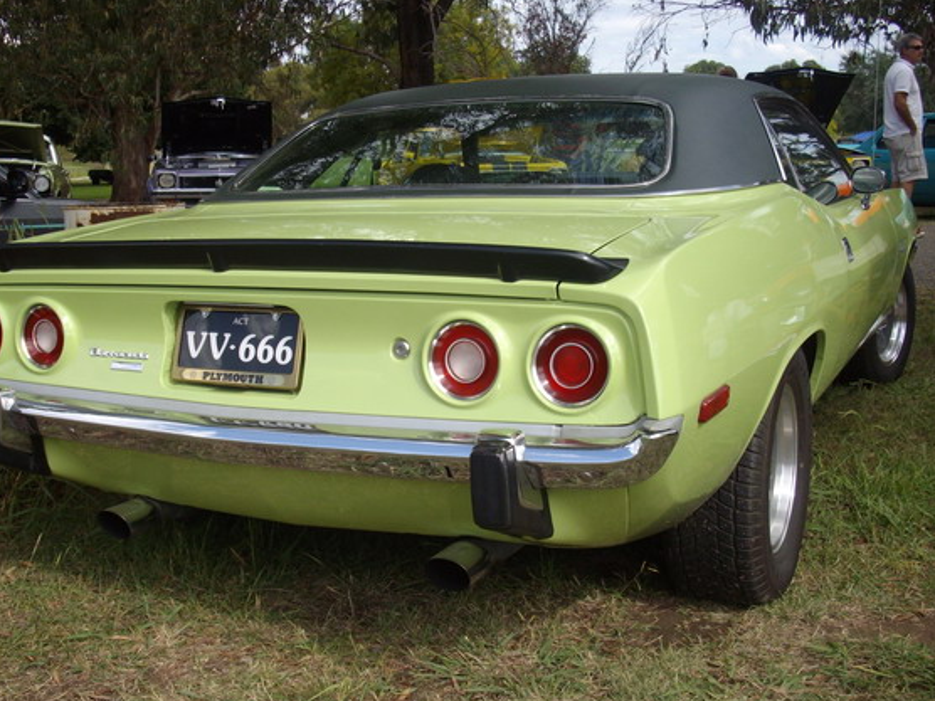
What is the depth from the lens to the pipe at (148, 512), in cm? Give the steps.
Opposite edges: (108, 533), (185, 506)
Real span across the line of sight ≈ 18.7 cm
Apparent span = √((185 − 108)² + (533 − 506)²) = 82 px
Focal length ≈ 1170 px
Depth = focal length × real span ÷ apparent span = 1170 × 18.7 ÷ 82 = 266.8 cm
